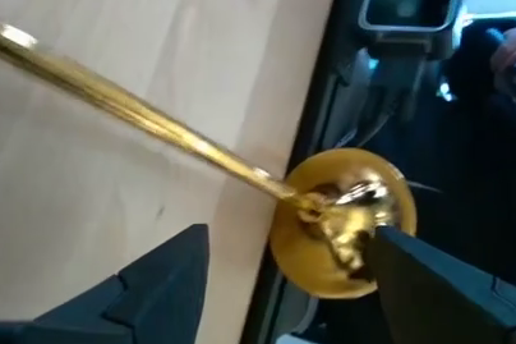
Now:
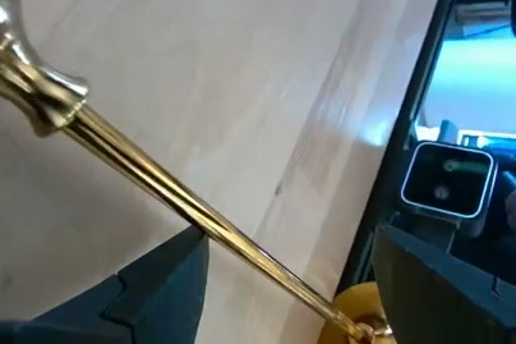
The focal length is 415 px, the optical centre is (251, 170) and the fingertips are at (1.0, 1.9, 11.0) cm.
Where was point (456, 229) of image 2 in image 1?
[425, 53]
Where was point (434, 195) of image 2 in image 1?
[398, 13]
